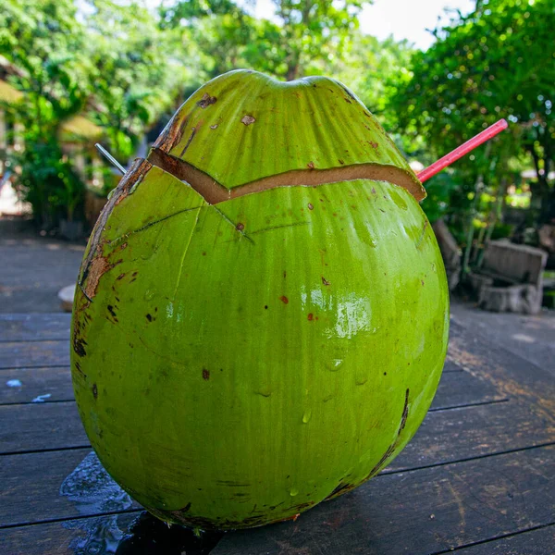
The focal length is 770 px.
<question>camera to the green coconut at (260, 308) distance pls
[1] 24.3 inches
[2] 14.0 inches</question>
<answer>[2] 14.0 inches</answer>
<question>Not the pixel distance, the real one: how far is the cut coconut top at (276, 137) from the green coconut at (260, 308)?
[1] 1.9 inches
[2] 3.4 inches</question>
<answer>[2] 3.4 inches</answer>
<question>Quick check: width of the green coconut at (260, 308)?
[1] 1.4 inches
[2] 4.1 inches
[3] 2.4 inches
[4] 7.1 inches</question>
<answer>[4] 7.1 inches</answer>
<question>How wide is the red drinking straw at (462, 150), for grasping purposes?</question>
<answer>0.2 inches.</answer>
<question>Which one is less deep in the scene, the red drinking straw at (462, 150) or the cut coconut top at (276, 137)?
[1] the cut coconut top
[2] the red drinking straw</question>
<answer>[1] the cut coconut top</answer>
